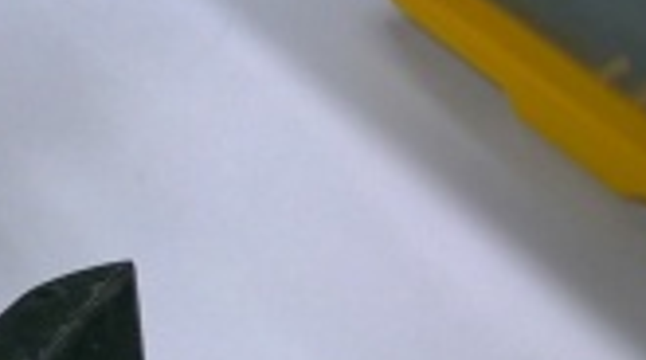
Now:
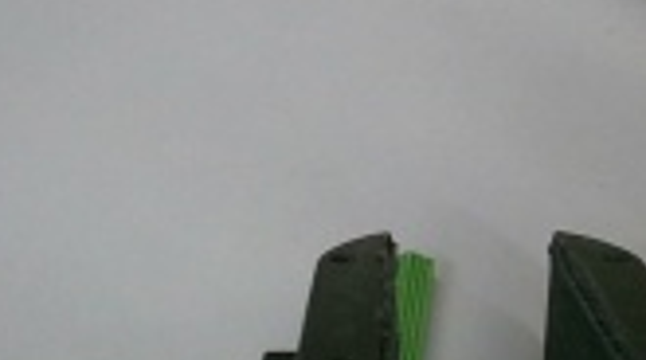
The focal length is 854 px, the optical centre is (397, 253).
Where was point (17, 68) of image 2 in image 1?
[242, 356]
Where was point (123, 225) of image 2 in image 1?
out of view
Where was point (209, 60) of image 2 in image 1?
out of view
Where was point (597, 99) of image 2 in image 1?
out of view
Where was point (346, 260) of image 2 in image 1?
out of view
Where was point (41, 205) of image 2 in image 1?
out of view
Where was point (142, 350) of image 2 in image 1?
out of view
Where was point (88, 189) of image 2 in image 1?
out of view
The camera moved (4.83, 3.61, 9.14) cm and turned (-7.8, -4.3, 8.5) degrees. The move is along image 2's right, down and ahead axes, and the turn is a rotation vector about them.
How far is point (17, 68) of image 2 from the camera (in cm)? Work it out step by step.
In image 1: (242, 356)
Lens distortion: small
Without the rotation = (242, 356) rotated by (7.8, 4.3, -8.5) degrees = (316, 256)
Parallax in x = 316 - 17 = 299 px
Pixels from centre = 316 - 397 = -81 px
Depth = (focal length * move right - pixels from centre * move ahead) / parallax = (854 * 4.83 - (-81) * 9.14) / 299 = (4124.82 - (-740.34)) / 299 = 4865.16 / 299 = 16.3 cm
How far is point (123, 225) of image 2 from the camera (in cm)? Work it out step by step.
In image 1: out of view, so can't triangulate
Estimated depth: about 14.2 cm
